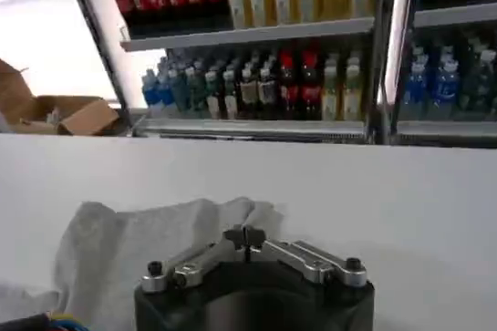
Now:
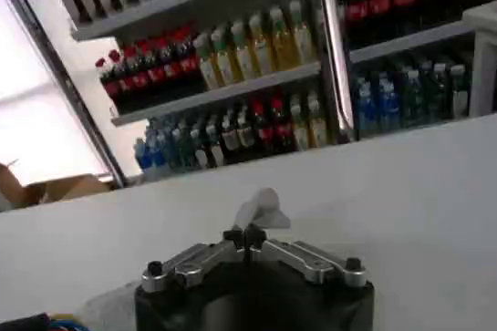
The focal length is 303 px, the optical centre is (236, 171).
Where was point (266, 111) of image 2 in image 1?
[296, 67]
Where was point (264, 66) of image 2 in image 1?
[304, 10]
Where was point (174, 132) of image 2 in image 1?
[188, 71]
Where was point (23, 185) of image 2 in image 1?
[34, 95]
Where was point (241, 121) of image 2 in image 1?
[264, 73]
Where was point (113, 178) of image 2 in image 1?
[120, 106]
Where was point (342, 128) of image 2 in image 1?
[379, 102]
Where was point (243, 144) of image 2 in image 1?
[261, 99]
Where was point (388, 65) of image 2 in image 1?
[459, 37]
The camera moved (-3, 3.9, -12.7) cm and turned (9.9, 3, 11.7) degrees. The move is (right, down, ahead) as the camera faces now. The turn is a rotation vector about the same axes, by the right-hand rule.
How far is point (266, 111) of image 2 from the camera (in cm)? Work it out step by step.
Same point in image 1: (296, 67)
Lens distortion: small
With the camera's turn undone = (296, 67) rotated by (-9.9, -3, -11.7) degrees = (261, 115)
Shift in x = 261 - 266 = -5 px, too small to triangulate
Depth by eye: about 119.9 cm
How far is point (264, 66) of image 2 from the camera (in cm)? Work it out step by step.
Same point in image 1: (304, 10)
Lens distortion: small
With the camera's turn undone = (304, 10) rotated by (-9.9, -3, -11.7) degrees = (257, 65)
Shift in x = 257 - 264 = -7 px, too small to triangulate
Depth by eye: about 109.8 cm
